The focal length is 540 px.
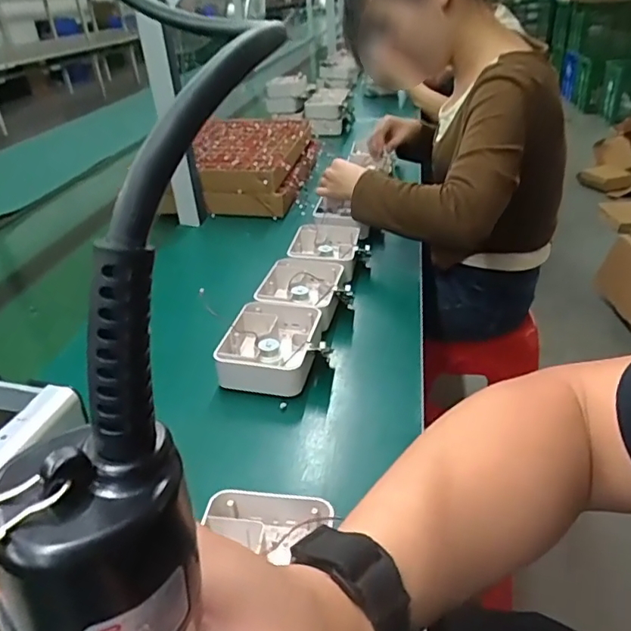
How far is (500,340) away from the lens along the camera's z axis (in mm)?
1151

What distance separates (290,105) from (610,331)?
1.269 m

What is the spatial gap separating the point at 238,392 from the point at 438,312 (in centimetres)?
59.7

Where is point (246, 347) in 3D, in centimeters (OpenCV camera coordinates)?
(-8.6, 4.0, 66.7)

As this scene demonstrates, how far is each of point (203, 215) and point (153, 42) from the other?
0.292 m

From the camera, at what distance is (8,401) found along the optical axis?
39.3cm

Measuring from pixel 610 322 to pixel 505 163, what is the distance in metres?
1.294

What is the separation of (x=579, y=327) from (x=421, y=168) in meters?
1.040

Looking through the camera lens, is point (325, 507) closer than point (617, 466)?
No

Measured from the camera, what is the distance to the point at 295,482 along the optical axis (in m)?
0.513

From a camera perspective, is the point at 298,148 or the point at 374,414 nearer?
the point at 374,414

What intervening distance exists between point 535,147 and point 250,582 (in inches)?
31.65

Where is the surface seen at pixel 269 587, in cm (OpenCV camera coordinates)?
(-1.4, 8.1, 16.1)

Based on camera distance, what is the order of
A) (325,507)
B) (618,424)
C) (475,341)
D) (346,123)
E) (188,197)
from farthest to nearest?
(346,123) → (475,341) → (188,197) → (325,507) → (618,424)

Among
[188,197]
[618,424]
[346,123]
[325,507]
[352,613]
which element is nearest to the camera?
[352,613]

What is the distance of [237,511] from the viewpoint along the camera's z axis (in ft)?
1.403

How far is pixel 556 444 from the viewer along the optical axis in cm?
29.2

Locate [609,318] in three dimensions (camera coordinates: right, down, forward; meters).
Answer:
(0.989, 0.009, 1.810)

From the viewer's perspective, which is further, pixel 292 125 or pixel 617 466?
pixel 292 125

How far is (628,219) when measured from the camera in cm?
237.2

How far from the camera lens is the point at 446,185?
75.4 centimetres

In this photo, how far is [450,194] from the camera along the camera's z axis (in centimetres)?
74.5

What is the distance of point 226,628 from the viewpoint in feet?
0.478
